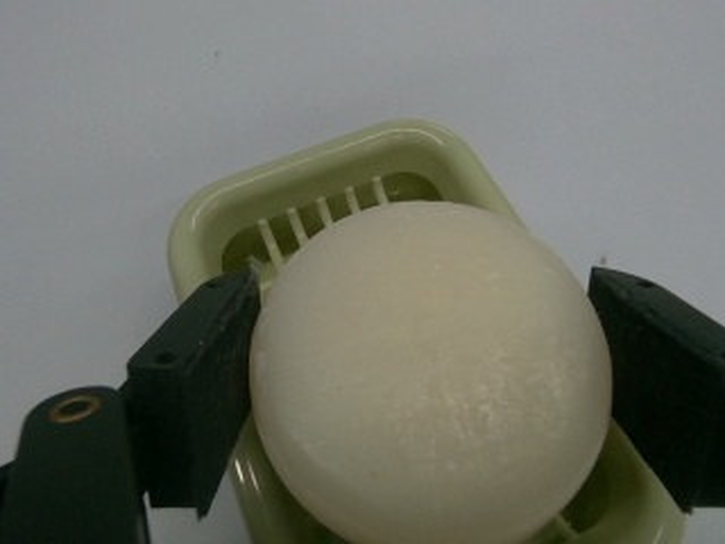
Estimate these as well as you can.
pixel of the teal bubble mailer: teal bubble mailer not visible
camera-to-spot at x=141, y=137 distance: 178 mm
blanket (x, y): not visible
pale green slatted soap dish (x, y): x=336, y=182
